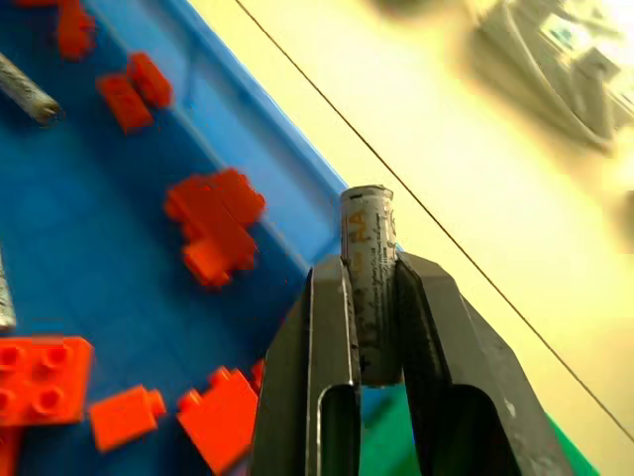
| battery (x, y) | <368, 224> |
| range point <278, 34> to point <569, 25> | 22.6 cm |
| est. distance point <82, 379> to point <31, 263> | 5.7 cm |
